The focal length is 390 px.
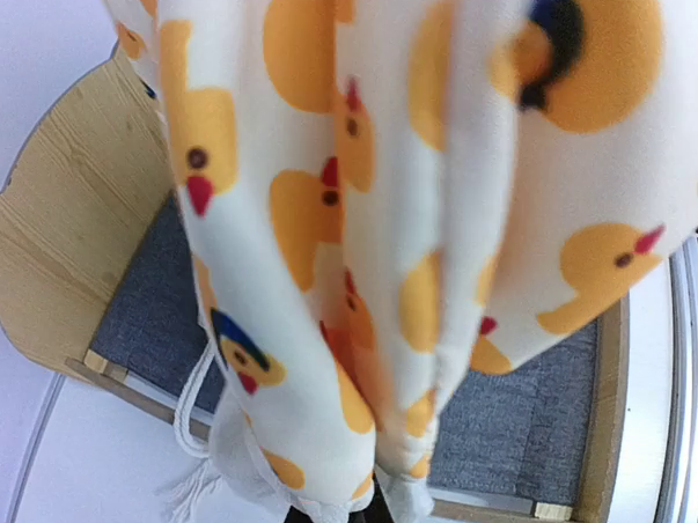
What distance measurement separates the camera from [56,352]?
30.1cm

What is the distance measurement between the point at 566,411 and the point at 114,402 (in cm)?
47.2

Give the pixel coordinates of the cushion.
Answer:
(330,156)

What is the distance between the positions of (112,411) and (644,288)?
640 mm

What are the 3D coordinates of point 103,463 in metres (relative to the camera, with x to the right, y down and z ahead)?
(-0.285, 0.239, 0.358)

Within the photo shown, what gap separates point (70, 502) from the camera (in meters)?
0.334

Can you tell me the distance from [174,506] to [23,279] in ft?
0.885

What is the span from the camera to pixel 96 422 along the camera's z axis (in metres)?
0.383

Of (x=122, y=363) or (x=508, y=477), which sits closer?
(x=508, y=477)

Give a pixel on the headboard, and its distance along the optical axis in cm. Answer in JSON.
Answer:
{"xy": [63, 237], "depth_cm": 29.3}

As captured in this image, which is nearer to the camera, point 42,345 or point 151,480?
point 42,345

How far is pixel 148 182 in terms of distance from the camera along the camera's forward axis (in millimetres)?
392

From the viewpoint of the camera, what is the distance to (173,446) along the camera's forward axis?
0.363 m

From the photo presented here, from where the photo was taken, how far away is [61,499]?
1.101ft

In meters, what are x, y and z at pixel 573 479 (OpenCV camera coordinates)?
(0.167, 0.162, 0.229)

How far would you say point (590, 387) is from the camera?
0.263 meters

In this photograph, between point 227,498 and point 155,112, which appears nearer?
point 227,498

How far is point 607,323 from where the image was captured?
0.273 m

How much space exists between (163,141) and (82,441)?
14.85 inches
